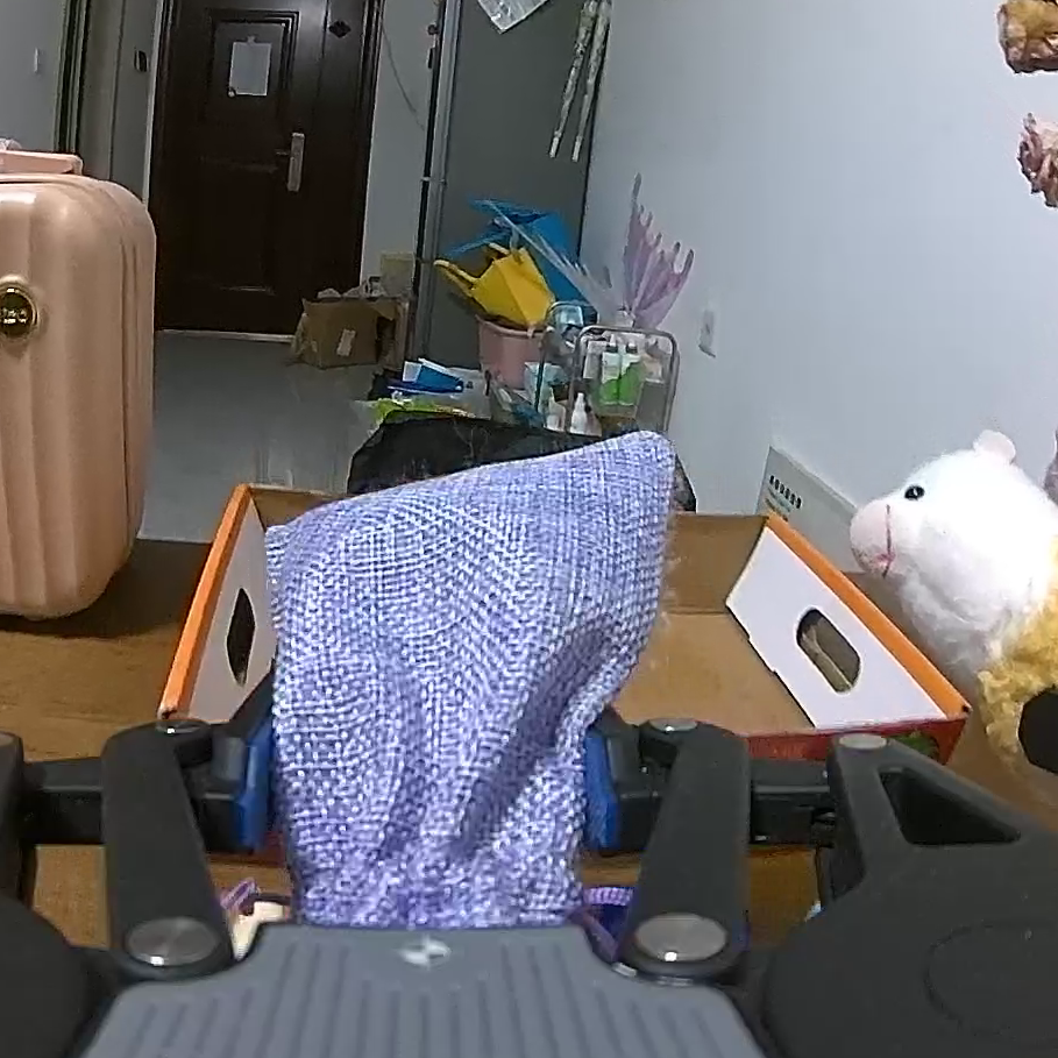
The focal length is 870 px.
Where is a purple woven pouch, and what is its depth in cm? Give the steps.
Pixel: (463, 622)
Edge pixels: (273, 692), (625, 677)
Size in pixels = √((625 - 273)² + (692 - 677)²) = 352 px
Physical size ≈ 5.3 cm
Depth = focal length · physical size / size in pixels = 870 · 5.3 / 352 = 13.1 cm
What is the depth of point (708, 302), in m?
1.87
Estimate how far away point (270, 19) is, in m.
4.17
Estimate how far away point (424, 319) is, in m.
3.12
